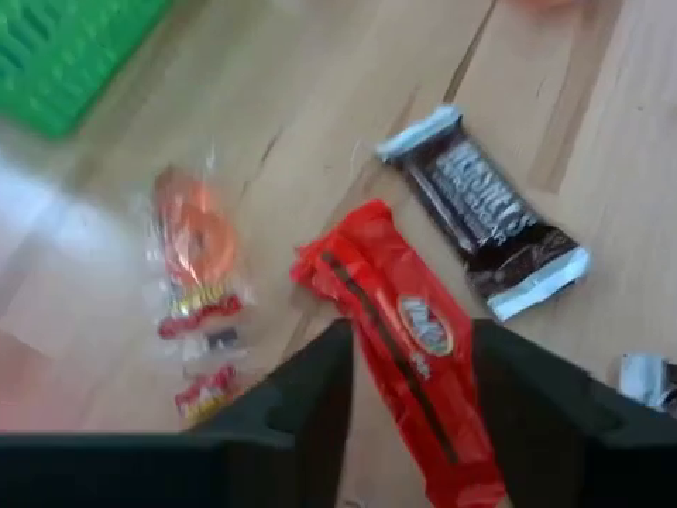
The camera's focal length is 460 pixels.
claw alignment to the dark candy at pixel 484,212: 24 mm right, 21 mm up
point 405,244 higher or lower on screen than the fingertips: higher
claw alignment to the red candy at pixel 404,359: 2 mm left, 8 mm down
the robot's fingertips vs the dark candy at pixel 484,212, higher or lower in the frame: lower
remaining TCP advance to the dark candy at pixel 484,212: 39 mm
